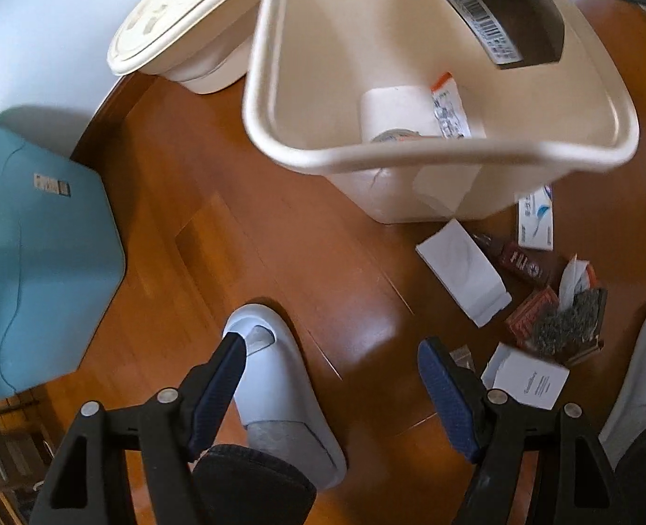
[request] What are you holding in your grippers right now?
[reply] Neither of your grippers is holding anything.
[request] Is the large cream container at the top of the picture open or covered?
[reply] It is open at the top, with a few items visible inside.
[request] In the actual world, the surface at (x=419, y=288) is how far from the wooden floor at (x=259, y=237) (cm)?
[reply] 22.9 centimeters.
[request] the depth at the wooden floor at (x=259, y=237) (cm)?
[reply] 40.4 centimeters.
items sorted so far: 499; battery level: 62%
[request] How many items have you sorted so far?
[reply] 499 items
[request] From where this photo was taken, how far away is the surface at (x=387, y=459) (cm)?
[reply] 33.1 centimeters.
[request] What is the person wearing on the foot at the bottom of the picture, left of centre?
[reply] A white slipper
